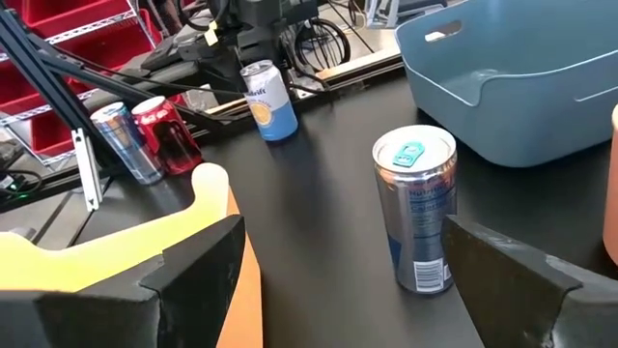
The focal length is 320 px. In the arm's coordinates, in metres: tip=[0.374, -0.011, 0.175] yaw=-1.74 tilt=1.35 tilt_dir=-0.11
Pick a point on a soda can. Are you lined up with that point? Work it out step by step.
Soda can: pixel (415, 153)
Where the gripper would land if lowered straight down: below the image
Offset right in the image ≈ 0.047 m
Offset up in the image ≈ 0.097 m
Image right, in the arm's axes = (cos(yaw), sin(yaw)) = (cos(-1.74), sin(-1.74)) = (-0.168, -0.986)
Image up, in the arm's axes = (-sin(yaw), cos(yaw)) = (0.986, -0.168)
Move = offset right × image right + offset up × image up = 0.047 × (-0.168, -0.986) + 0.097 × (0.986, -0.168) = (0.088, -0.063) m
Target = tip + move = (0.374, -0.011) + (0.088, -0.063) = (0.462, -0.074) m
Length of the move = √(0.088² + (-0.063)²) = 0.108 m
Lined up (within 0.02 m)? 0.108 ≥ 0.02, so no
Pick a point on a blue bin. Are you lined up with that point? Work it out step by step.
Blue bin: pixel (514, 80)
Where the gripper would land if lowered straight down: below the image
Offset right in the image ≈ 0.155 m
Offset up in the image ≈ 0.189 m
Image right, in the arm's axes = (cos(yaw), sin(yaw)) = (cos(-1.74), sin(-1.74)) = (-0.168, -0.986)
Image up, in the arm's axes = (-sin(yaw), cos(yaw)) = (0.986, -0.168)
Move = offset right × image right + offset up × image up = 0.155 × (-0.168, -0.986) + 0.189 × (0.986, -0.168) = (0.160, -0.185) m
Target = tip + move = (0.374, -0.011) + (0.160, -0.185) = (0.534, -0.196) m
Length of the move = √(0.160² + (-0.185)²) = 0.245 m
Lined up (within 0.02 m)? 0.245 ≥ 0.02, so no
